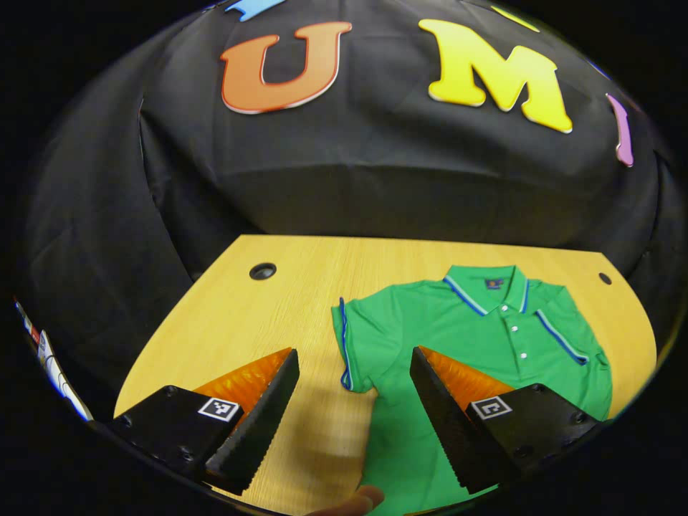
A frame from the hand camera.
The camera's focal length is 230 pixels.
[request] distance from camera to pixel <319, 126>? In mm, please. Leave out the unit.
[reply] 357
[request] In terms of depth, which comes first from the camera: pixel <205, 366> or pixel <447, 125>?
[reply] pixel <205, 366>
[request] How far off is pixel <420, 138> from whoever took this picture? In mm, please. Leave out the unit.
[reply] 341
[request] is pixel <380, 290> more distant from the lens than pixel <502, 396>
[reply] Yes.
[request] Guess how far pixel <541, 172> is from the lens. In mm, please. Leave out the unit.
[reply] 304
